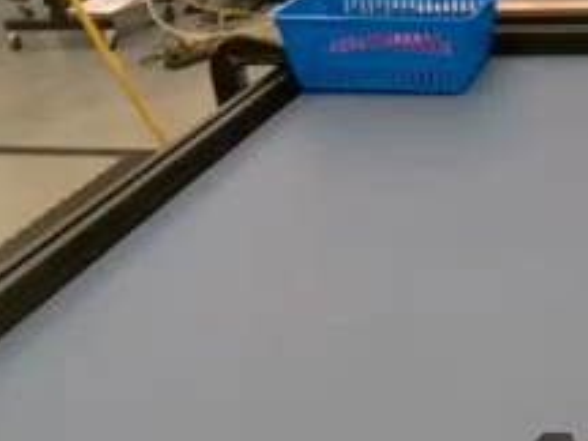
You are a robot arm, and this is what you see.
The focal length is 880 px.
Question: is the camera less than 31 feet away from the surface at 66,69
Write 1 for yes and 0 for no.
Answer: 1

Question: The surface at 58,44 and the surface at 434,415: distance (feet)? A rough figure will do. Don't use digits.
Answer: fifteen feet

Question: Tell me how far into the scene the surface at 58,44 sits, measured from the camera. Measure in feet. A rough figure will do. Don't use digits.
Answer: fifteen feet

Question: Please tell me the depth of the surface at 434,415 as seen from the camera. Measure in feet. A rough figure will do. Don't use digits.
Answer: one foot

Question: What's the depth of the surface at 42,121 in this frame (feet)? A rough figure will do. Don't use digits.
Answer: twelve feet

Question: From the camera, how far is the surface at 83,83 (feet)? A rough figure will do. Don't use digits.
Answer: thirteen feet

